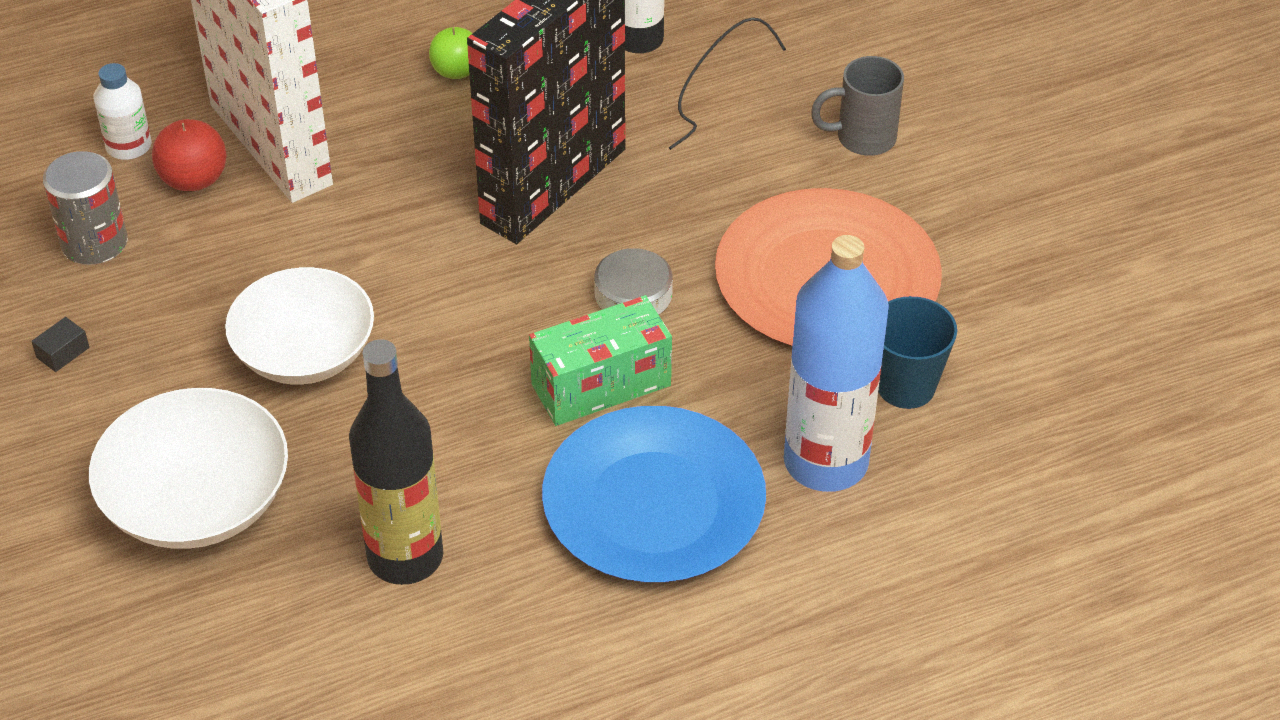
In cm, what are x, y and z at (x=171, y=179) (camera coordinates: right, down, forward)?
(-52.8, -20.3, 252.5)

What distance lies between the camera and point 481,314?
2.439 metres

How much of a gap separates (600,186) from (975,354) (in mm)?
480

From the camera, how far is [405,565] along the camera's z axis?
2.177 m

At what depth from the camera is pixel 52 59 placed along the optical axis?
2716mm

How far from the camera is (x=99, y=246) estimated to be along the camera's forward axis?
8.088 ft

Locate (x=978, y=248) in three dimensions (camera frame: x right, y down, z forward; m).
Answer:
(0.379, -0.125, 2.508)

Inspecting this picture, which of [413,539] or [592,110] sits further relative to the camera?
[592,110]

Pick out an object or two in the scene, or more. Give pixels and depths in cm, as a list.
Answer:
- box [544, 106]: 241.3 cm

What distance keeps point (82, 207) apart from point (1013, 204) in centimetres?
103.6

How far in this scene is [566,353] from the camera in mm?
2295

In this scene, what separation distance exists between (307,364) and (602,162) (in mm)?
434

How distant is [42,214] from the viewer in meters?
2.540

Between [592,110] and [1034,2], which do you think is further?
[1034,2]

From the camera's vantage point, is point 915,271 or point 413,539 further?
point 915,271

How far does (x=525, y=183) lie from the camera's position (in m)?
2.459

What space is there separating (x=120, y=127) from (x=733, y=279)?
72.7 centimetres

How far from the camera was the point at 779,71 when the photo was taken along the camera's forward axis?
2.705 metres
